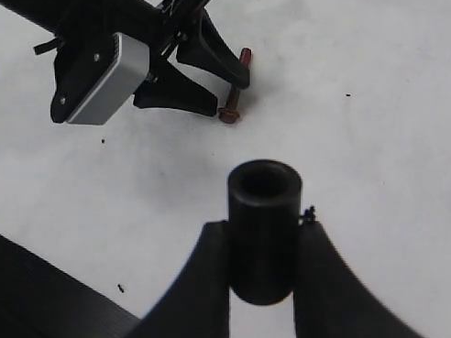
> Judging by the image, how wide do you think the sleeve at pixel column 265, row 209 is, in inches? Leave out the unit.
0.6
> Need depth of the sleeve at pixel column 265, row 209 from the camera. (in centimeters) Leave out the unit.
9.7
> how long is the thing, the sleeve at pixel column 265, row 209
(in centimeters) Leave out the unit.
3.5
